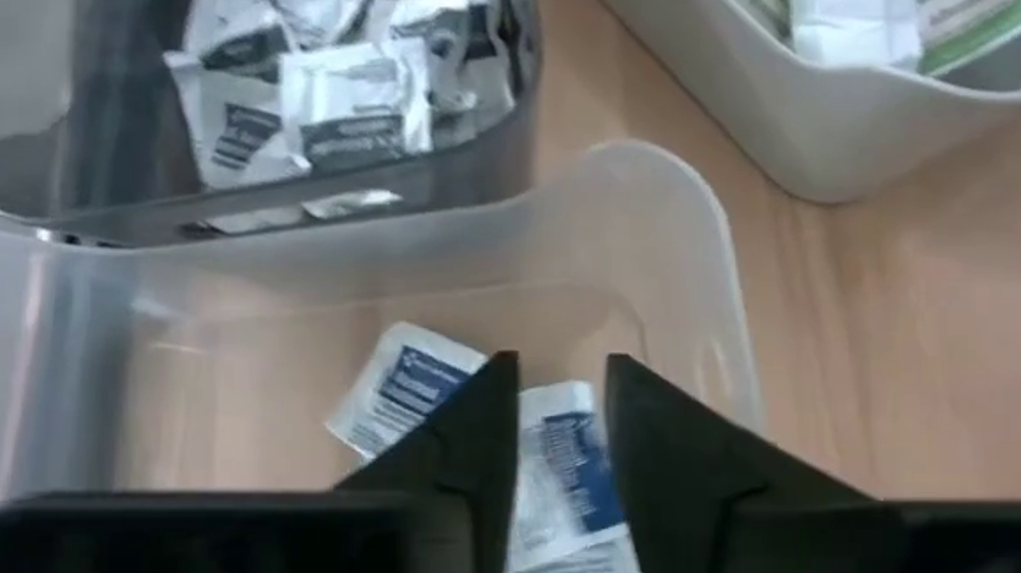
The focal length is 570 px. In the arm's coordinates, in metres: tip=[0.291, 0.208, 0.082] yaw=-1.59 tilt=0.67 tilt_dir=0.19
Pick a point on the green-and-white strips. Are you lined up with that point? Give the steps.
Green-and-white strips: at (940, 9)
Where the gripper would land, going straight down: (593, 417)
Gap right in the image ≈ 0.106 m
Gap up in the image ≈ 0.111 m
Image right, in the arm's axes = (cos(yaw), sin(yaw)) = (cos(-1.59), sin(-1.59)) = (-0.019, -1.000)
Image up, in the arm's axes = (-sin(yaw), cos(yaw)) = (1.000, -0.019)
Move = gap right * image right + gap up * image up = 0.106 * (-0.019, -1.000) + 0.111 * (1.000, -0.019) = (0.109, -0.108) m
Goal = tip + move = (0.291, 0.208) + (0.109, -0.108) = (0.400, 0.100) m
Distance to move = sqrt(0.109^2 + (-0.108)^2) = 0.153 m
Lined up (within 0.02 m)? 0.153 >= 0.02, so no
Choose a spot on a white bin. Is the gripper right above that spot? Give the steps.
White bin: at (834, 106)
Where the gripper would land, going straight down: (593, 417)
Gap right in the image ≈ 0.068 m
Gap up in the image ≈ 0.074 m
Image right, in the arm's axes = (cos(yaw), sin(yaw)) = (cos(-1.59), sin(-1.59)) = (-0.019, -1.000)
Image up, in the arm's axes = (-sin(yaw), cos(yaw)) = (1.000, -0.019)
Move = gap right * image right + gap up * image up = 0.068 * (-0.019, -1.000) + 0.074 * (1.000, -0.019) = (0.073, -0.069) m
Goal = tip + move = (0.291, 0.208) + (0.073, -0.069) = (0.364, 0.139) m
Distance to move = sqrt(0.073^2 + (-0.069)^2) = 0.100 m
Lined up (within 0.02 m)? 0.100 >= 0.02, so no
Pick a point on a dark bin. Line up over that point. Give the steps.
Dark bin: at (237, 161)
Where the gripper would land, going straight down: (593, 417)
Gap right in the image ≈ -0.118 m
Gap up in the image ≈ 0.086 m
Image right, in the arm's axes = (cos(yaw), sin(yaw)) = (cos(-1.59), sin(-1.59)) = (-0.019, -1.000)
Image up, in the arm's axes = (-sin(yaw), cos(yaw)) = (1.000, -0.019)
Move = gap right * image right + gap up * image up = -0.118 * (-0.019, -1.000) + 0.086 * (1.000, -0.019) = (0.088, 0.116) m
Goal = tip + move = (0.291, 0.208) + (0.088, 0.116) = (0.379, 0.324) m
Distance to move = sqrt(0.088^2 + 0.116^2) = 0.146 m
Already lined up (within 0.02 m)? 0.146 >= 0.02, so no
